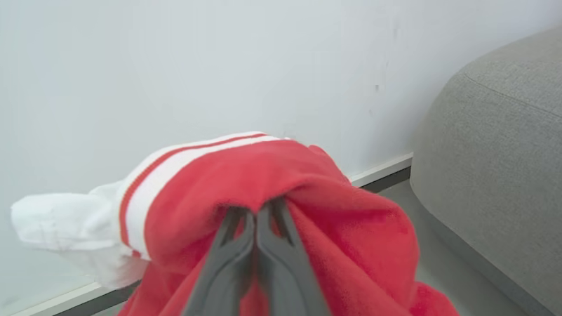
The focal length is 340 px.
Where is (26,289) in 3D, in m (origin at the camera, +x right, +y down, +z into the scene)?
(-0.396, 0.204, 0.473)

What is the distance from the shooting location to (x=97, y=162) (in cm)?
43.9

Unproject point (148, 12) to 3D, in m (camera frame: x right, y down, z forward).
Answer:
(-0.152, -0.168, 0.389)

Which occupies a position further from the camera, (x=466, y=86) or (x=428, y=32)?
(x=428, y=32)

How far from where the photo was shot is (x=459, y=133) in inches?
18.52

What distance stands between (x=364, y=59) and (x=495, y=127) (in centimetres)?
21.9

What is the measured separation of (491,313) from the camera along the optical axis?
0.518 m

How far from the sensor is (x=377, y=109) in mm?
627

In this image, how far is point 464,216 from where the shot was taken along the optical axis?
485mm

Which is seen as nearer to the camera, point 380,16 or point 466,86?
point 466,86

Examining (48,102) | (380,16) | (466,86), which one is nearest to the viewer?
(48,102)

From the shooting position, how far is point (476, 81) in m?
0.462

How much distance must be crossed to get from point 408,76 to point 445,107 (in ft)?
0.490

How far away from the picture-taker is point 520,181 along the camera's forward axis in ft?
1.338

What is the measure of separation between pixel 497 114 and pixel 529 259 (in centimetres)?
18.1

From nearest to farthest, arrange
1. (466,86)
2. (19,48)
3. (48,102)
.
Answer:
1. (19,48)
2. (48,102)
3. (466,86)

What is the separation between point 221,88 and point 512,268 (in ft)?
1.482

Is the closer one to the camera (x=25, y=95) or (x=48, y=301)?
(x=25, y=95)

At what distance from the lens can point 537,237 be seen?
401 millimetres

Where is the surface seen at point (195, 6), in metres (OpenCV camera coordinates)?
(-0.102, -0.181, 0.411)

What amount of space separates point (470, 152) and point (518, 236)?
118 millimetres

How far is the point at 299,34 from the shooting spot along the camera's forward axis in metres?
0.490

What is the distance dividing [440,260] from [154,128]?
52.8 centimetres
